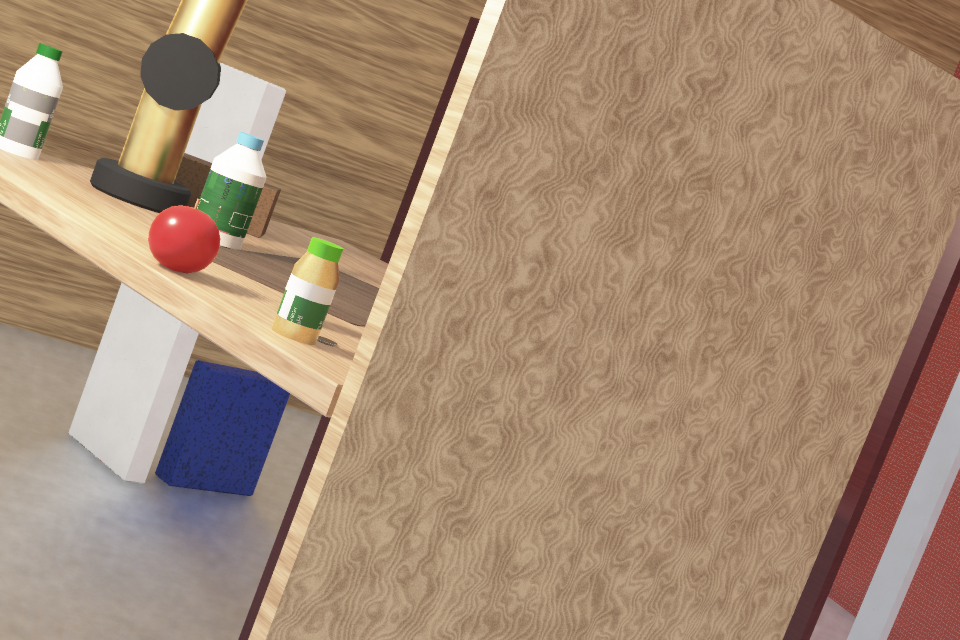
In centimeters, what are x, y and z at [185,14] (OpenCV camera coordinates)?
(-35.8, -37.2, 189.4)

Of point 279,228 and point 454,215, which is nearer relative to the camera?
point 454,215

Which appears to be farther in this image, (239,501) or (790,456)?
(239,501)

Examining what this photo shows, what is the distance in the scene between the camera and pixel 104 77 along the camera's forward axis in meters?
4.33

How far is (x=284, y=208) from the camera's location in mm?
4582

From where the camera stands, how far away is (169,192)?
6.253 feet

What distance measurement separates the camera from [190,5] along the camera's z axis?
189.2cm

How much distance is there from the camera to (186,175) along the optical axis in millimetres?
2029

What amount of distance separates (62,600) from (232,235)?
1059 millimetres

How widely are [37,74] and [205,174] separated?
9.57 inches

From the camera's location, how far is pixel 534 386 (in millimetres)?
1361

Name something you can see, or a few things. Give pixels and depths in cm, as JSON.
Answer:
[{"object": "bottle", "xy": [234, 189], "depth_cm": 181.3}]

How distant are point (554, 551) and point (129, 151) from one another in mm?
803

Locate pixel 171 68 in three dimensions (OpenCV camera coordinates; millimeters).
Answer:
(-372, -304, 1880)

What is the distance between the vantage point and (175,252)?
1491 mm

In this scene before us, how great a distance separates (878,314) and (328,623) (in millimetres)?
719

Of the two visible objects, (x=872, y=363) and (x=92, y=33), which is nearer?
(x=872, y=363)

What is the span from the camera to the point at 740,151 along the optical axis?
143.4cm
